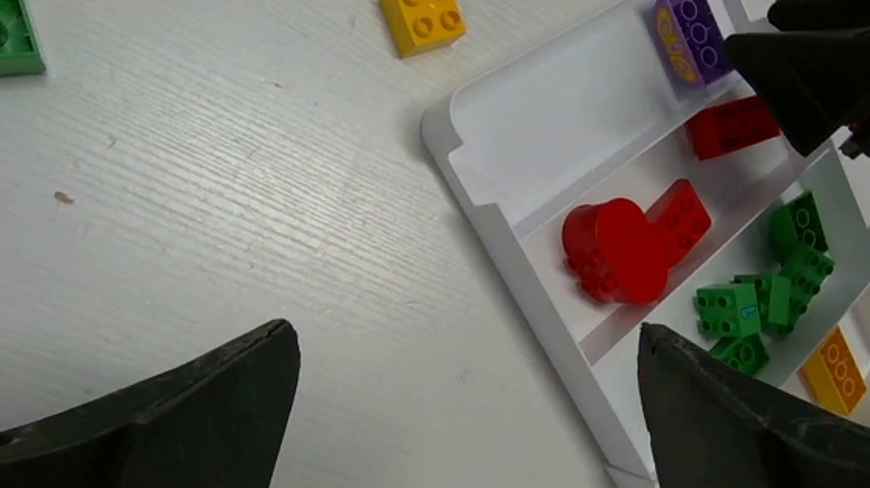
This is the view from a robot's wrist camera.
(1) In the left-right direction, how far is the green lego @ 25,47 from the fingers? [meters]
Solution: Close to 0.171 m left.
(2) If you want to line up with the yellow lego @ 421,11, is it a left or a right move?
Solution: The answer is left.
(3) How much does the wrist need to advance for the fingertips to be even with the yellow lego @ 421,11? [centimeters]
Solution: 20.8 cm along the approach axis.
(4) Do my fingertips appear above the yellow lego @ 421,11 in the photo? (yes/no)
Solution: No.
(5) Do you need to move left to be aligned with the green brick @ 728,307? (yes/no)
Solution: No.
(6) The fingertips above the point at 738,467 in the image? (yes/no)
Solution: Yes.
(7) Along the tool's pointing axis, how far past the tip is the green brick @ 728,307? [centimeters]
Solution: About 14.5 cm, forward only.
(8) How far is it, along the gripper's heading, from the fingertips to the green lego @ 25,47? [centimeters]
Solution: About 12.8 cm along the axis.
